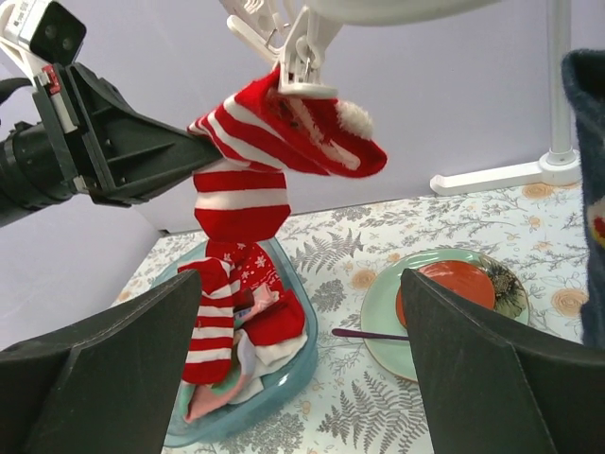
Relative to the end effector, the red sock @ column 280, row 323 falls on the left.
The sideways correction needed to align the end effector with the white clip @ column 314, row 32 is 0.6cm to the right.
